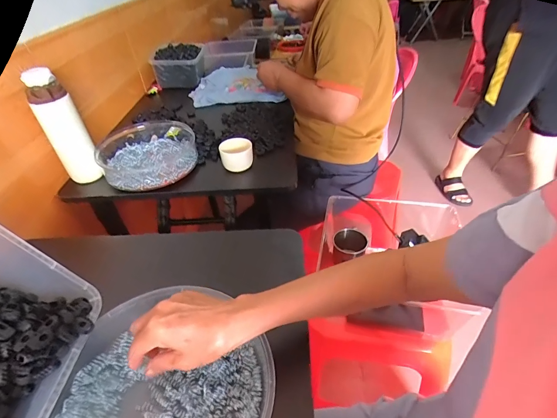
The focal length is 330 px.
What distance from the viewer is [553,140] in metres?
1.478

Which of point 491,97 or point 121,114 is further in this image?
point 491,97

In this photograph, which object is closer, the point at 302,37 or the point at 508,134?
the point at 508,134

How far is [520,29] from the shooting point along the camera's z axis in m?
1.222

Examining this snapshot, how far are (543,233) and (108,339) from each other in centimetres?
44.9

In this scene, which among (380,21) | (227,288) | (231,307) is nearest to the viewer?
(231,307)

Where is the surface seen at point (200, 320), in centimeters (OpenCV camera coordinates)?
(-7.5, 10.7, 31.5)

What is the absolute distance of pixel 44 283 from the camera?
1.243 feet

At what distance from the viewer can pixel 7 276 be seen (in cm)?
37.0

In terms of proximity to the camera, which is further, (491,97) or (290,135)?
(491,97)

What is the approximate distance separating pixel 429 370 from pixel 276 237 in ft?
1.507

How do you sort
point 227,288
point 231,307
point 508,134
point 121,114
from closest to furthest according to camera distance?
1. point 231,307
2. point 227,288
3. point 121,114
4. point 508,134

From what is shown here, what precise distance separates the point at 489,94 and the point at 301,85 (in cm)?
101.0

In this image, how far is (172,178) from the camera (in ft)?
2.158

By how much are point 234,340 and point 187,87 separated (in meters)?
1.028

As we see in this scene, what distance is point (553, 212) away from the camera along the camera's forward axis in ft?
0.715

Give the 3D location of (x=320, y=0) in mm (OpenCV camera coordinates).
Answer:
(101, -503, 787)

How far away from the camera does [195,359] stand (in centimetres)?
31.3

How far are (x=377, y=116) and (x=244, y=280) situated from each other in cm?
64.6

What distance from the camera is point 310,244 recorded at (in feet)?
4.316

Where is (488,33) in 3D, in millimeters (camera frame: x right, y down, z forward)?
(909, -762, 1414)

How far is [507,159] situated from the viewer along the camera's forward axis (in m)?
1.896

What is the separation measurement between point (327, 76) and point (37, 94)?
566mm
